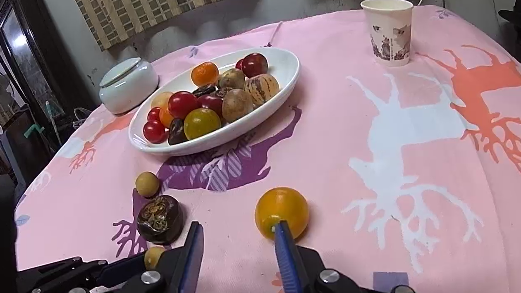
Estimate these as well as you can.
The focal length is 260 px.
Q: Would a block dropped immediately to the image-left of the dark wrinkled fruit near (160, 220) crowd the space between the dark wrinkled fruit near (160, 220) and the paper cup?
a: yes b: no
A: b
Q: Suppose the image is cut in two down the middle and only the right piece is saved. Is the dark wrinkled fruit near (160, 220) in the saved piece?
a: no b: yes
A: a
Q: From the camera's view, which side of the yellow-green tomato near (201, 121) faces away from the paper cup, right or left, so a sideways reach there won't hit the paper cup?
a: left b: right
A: a
